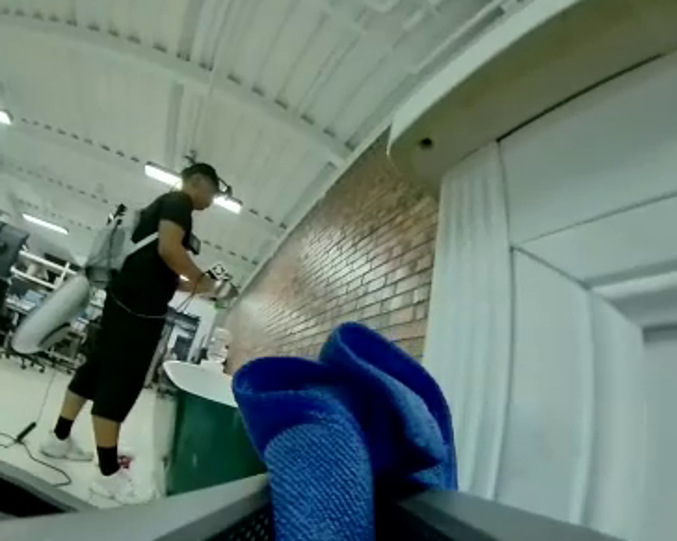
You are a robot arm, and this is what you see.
Which one is deeper in the image, the surface at (276, 229) or the surface at (516, 515)?
a. the surface at (276, 229) b. the surface at (516, 515)
a
Am I right that the surface at (266, 99) is closer to the camera than the surface at (356, 476), or not?
a. No b. Yes
a
Check which of the surface at (292, 127) and the surface at (566, 216) is farther from the camera.
a. the surface at (566, 216) b. the surface at (292, 127)
b
